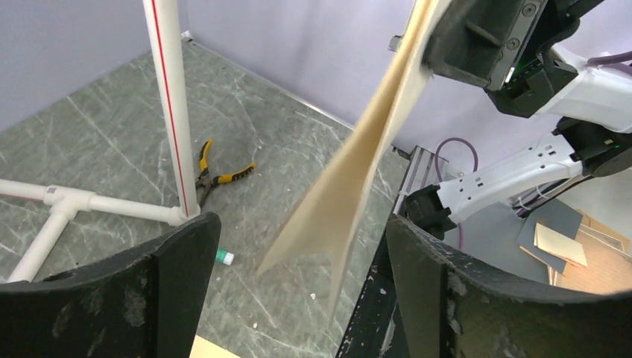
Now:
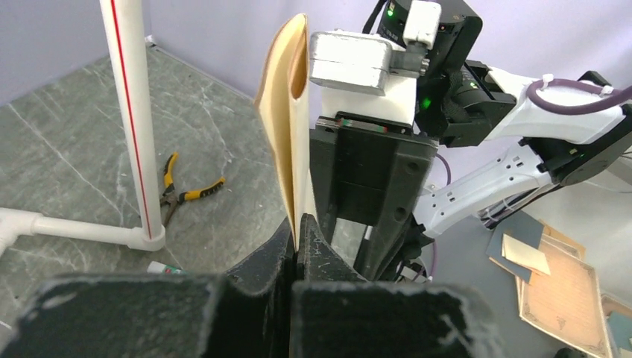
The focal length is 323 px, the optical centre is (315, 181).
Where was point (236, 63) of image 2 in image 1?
[267, 54]
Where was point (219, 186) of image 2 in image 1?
[250, 170]
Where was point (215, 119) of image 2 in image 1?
[247, 108]
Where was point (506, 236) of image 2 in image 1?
[539, 225]
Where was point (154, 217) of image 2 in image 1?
[190, 196]
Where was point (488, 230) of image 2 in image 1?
[520, 219]
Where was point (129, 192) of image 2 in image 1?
[168, 175]
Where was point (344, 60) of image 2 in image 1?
moved
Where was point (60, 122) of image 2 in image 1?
[110, 113]
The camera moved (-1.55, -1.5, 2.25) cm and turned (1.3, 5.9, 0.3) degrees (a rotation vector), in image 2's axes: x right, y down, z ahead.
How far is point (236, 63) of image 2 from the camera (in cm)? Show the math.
Match in image 1: (267, 54)
Lens distortion: small
With the camera's turn undone = (267, 54) rotated by (-1.3, -5.9, -0.3) degrees = (232, 60)
Disparity in x = 232 − 236 = -4 px, too small to triangulate
Depth ≈ 81.6 cm
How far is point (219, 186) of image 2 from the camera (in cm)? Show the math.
Match in image 1: (250, 170)
Lens distortion: small
With the camera's turn undone = (250, 170) rotated by (-1.3, -5.9, -0.3) degrees = (215, 178)
Disparity in y = 178 − 186 = -8 px, too small to triangulate
Depth ≈ 62.5 cm
